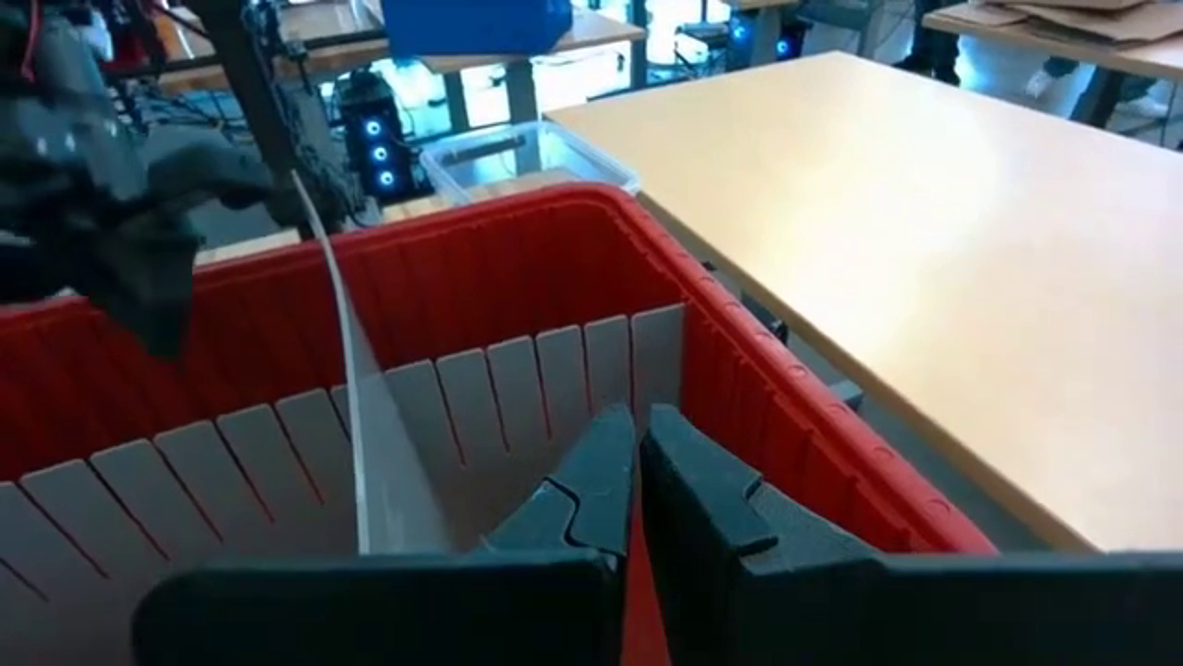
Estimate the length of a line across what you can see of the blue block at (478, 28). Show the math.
Actual size ≈ 58.5 cm
Endpoints: (387, 28), (570, 28)
Size in the image = 570 - 387 = 183 px
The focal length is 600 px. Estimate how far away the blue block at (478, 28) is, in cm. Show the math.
Distance from the camera = focal length × actual size / size in the image = 600 × 58.5 / 183 = 191.8 cm
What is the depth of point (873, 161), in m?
0.914
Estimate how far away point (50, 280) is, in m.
0.341
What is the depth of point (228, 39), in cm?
55.8
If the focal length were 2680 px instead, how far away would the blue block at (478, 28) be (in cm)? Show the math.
Distance from the camera = focal length × actual size / size in the image = 2680 × 58.5 / 183 = 856.7 cm
